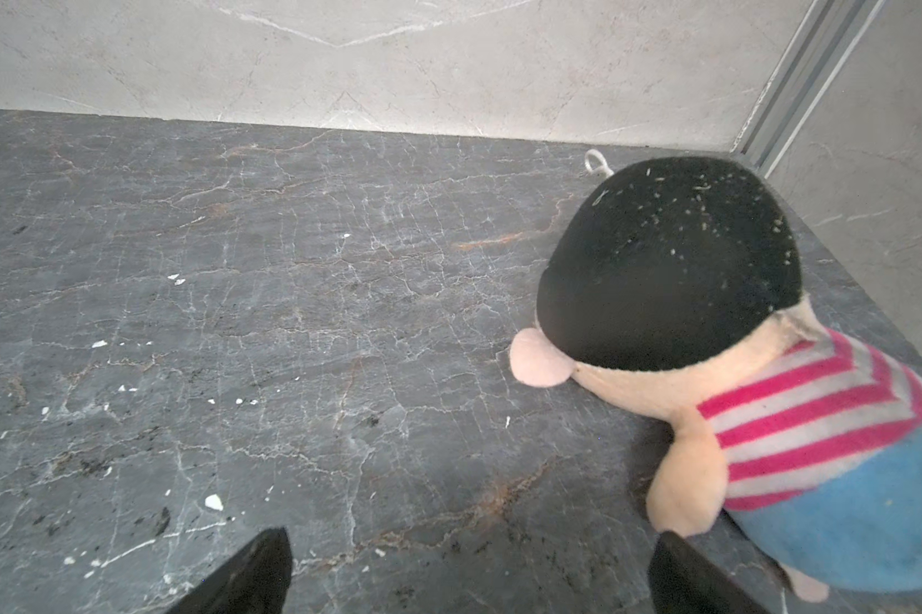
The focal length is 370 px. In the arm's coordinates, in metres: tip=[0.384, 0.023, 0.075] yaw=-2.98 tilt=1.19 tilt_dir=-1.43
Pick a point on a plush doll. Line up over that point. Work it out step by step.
Plush doll: at (768, 404)
Going straight down, the gripper lands at: (462, 590)
Error right in the picture ≈ 0.105 m
Error up in the picture ≈ 0.043 m
Picture right, in the arm's axes = (cos(yaw), sin(yaw)) = (cos(-2.98), sin(-2.98)) = (-0.987, -0.161)
Picture up, in the arm's axes = (-sin(yaw), cos(yaw)) = (0.161, -0.987)
Move = error right × picture right + error up × picture up = 0.105 × (-0.987, -0.161) + 0.043 × (0.161, -0.987) = (-0.097, -0.059) m
Goal = tip + move = (0.384, 0.023) + (-0.097, -0.059) = (0.287, -0.036) m
Length of the move = √((-0.097)² + (-0.059)²) = 0.114 m
Lined up before the move (within 0.02 m)? 0.114 ≥ 0.02, so no
